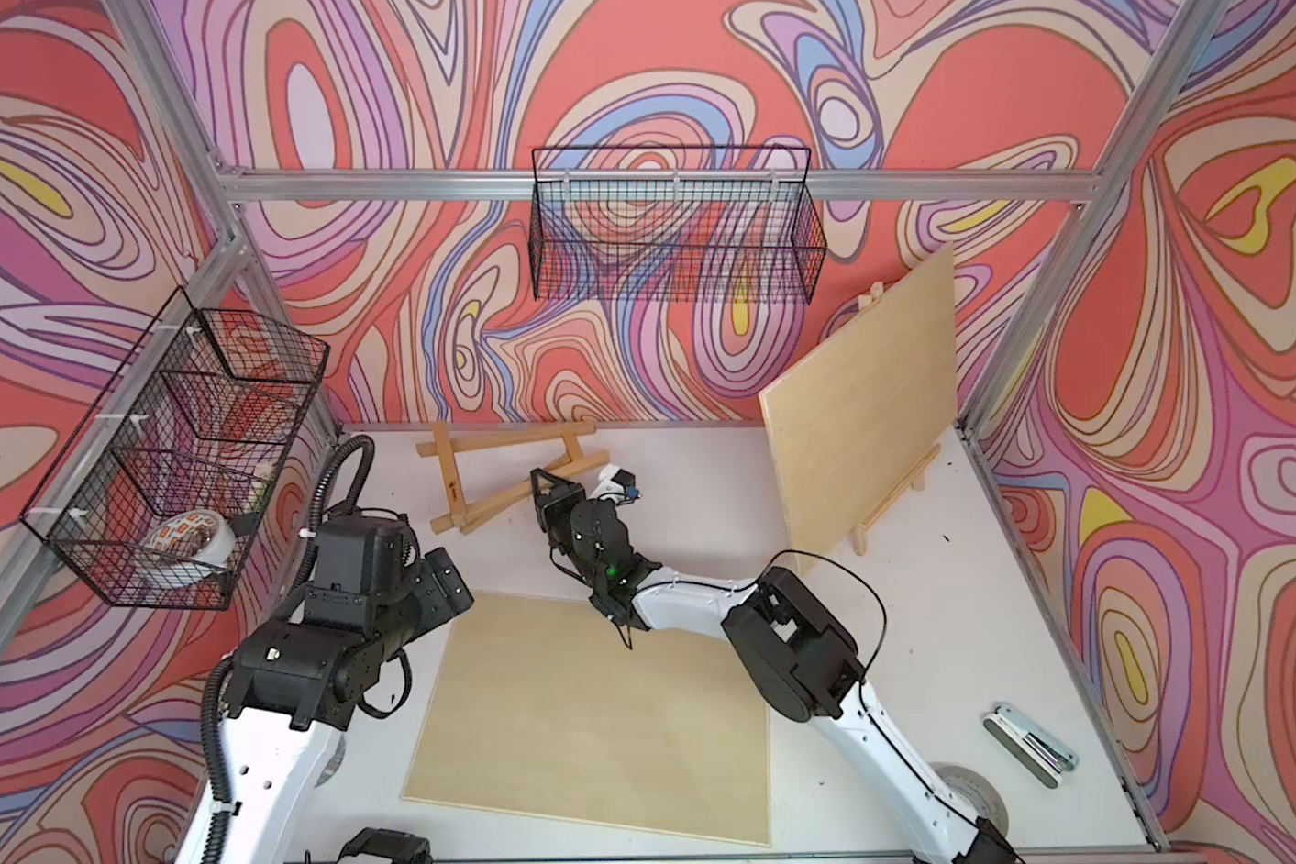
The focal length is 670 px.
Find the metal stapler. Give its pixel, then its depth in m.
(1031, 743), 0.841 m
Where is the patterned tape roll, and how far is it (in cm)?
(207, 536), 72.8 cm
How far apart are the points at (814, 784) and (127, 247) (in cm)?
102.5
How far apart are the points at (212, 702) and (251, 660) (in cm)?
3.3
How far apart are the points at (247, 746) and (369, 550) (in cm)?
15.3
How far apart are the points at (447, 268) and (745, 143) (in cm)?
46.9
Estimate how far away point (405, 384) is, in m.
1.194
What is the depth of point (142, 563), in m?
0.709
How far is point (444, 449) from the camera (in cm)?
98.8
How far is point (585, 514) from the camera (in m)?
0.815
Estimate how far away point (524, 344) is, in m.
1.136
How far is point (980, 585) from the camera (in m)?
1.023
